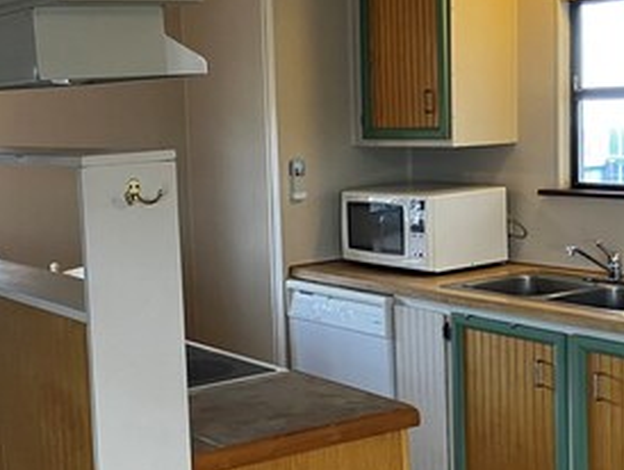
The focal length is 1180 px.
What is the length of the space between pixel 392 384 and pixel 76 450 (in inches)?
89.8

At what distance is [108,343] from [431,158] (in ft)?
10.3

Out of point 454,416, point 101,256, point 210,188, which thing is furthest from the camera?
point 210,188

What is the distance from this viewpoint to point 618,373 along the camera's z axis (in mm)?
3496

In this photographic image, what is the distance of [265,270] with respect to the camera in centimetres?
548

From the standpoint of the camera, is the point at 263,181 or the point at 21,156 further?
the point at 263,181

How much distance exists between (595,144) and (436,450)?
50.3 inches

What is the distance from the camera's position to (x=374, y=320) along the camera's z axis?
14.3ft

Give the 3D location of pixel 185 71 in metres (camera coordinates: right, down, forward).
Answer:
(-0.28, -0.35, 2.56)

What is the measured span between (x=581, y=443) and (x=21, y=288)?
1957mm

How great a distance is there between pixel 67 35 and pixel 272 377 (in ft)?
3.20

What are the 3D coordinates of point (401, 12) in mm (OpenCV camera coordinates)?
(348, -861, 4582)

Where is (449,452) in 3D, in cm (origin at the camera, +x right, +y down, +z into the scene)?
(48, 77, 415)

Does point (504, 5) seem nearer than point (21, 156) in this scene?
No

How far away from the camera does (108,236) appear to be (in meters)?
2.05

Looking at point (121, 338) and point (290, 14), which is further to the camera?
point (290, 14)

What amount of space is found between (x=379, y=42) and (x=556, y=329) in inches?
62.1

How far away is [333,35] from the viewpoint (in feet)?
15.8

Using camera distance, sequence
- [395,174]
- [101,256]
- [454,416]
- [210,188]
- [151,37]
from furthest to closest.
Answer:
1. [210,188]
2. [395,174]
3. [454,416]
4. [151,37]
5. [101,256]

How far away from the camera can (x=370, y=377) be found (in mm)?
4435

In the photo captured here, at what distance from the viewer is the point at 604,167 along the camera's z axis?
4.39m

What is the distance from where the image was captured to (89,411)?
2.10m

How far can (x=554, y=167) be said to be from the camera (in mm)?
4507
